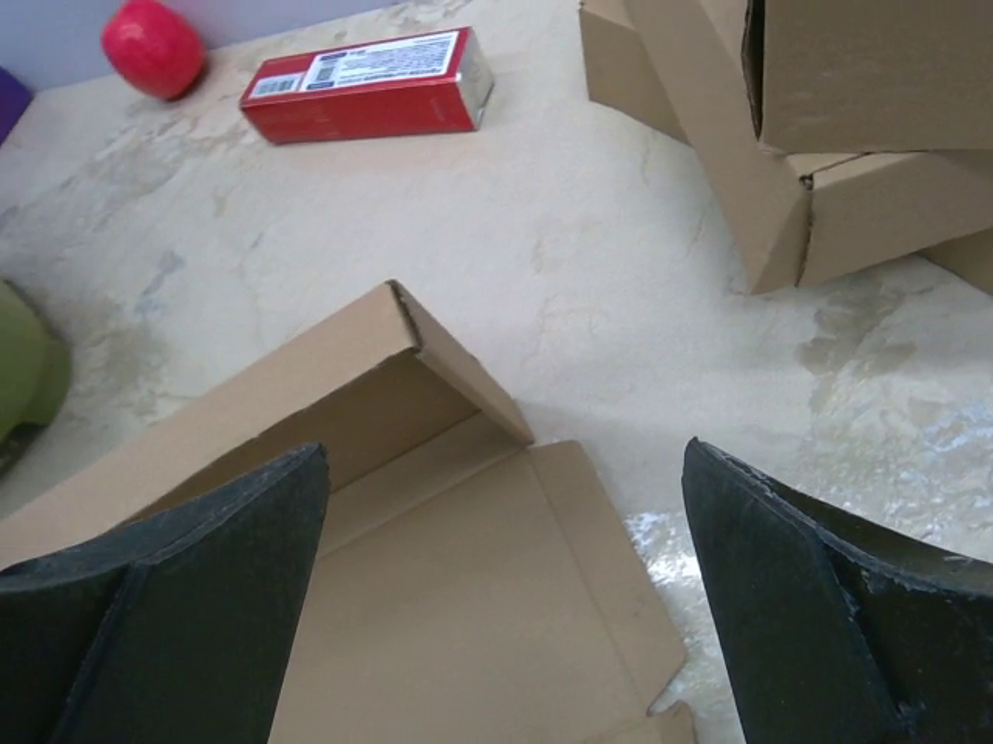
- Ignoring left-right and up-down, how far ahead of the fingers along the approach axis is the paper box at (854, 76)? Reply in plain English.
- In the pointing direction, the distance still to close between the jaws and the paper box at (854, 76) is 0.081 meters.
- The white label at (425, 55): how far in front of the fingers, along the direction the hand points? Reply in plain English.
- The approach-axis offset between the TCP and the white label at (425, 55) is 0.334 meters.
- Where is the cardboard at (484, 605) left-right relative to the gripper fingers, and how far? Reply in plain English.
- The left/right gap between the gripper fingers and the cardboard at (484, 605) measures 0.010 meters to the left.
- How far forward until the jaws are level with the cardboard at (484, 605)? Reply in plain English.
- In the gripper's forward direction, the gap from the tips to the cardboard at (484, 605) measures 0.021 meters.
